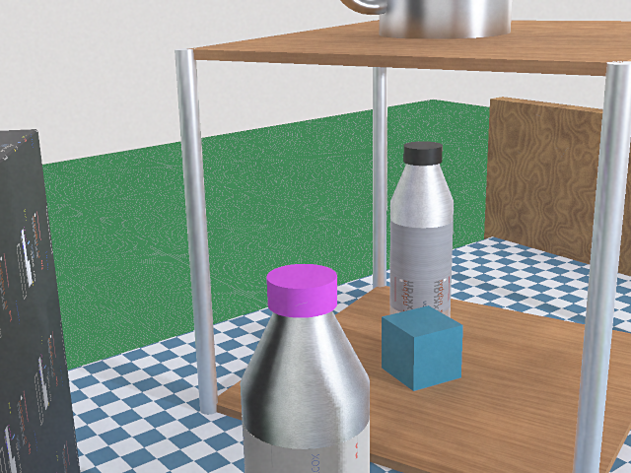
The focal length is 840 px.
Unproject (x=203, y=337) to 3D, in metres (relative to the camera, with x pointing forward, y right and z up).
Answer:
(0.556, -0.074, -0.067)

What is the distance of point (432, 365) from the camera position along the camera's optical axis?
0.590 m

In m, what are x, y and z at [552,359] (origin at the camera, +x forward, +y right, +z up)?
(0.633, 0.176, -0.091)

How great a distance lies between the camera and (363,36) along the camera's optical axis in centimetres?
55.0

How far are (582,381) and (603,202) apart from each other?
0.094 m

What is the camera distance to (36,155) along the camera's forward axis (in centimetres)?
40.8

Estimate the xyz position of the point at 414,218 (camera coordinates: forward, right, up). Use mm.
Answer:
(653, 76, 14)

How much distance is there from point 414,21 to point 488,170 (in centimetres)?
42.1

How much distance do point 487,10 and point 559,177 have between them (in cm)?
36.7

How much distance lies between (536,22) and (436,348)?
0.827 ft

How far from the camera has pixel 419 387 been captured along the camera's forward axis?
23.24 inches

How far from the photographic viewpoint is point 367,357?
2.101 ft

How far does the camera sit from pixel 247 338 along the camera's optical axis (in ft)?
2.265

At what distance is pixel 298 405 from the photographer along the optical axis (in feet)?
1.139

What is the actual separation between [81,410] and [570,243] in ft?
1.682

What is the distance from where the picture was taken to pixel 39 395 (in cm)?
38.9

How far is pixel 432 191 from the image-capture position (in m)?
0.651
